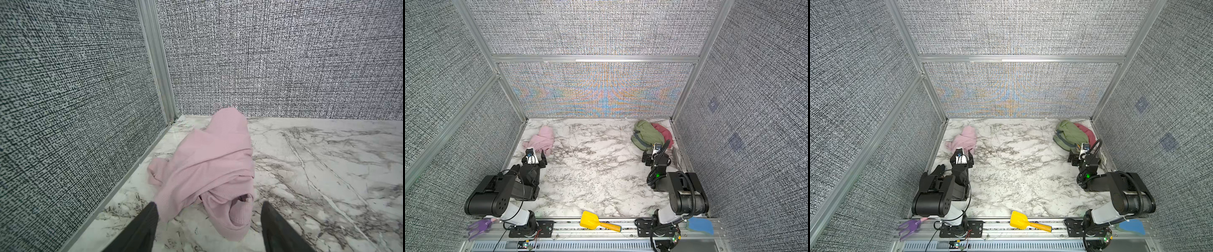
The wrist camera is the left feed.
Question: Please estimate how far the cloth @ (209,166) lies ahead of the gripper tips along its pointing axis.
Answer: Approx. 11.1 cm

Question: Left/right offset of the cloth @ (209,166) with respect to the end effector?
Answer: 0.6 cm right

